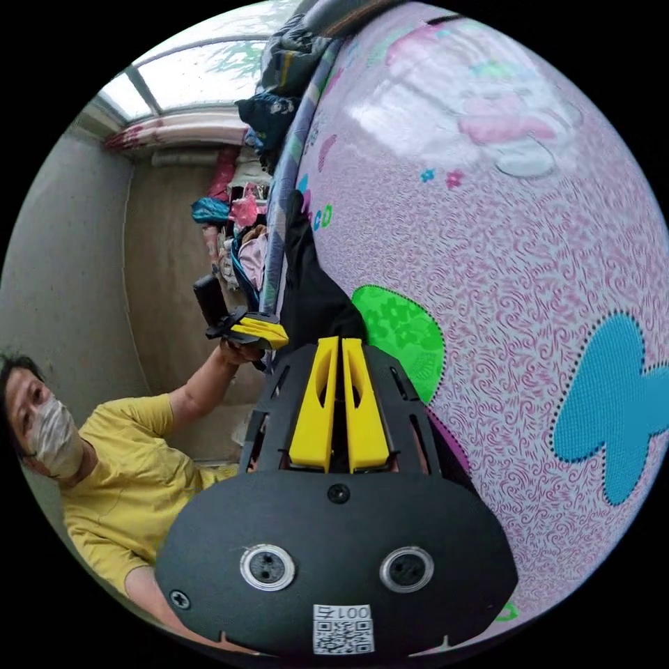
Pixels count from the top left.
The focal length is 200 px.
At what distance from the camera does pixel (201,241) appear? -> roughly 1.9 meters
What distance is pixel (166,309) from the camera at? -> roughly 2.1 meters
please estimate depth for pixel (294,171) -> roughly 0.5 meters
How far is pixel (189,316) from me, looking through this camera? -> roughly 2.3 meters
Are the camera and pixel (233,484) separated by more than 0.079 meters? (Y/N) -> N
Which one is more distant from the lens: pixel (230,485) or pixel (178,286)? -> pixel (178,286)
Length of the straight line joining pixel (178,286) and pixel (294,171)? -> roughly 2.5 meters
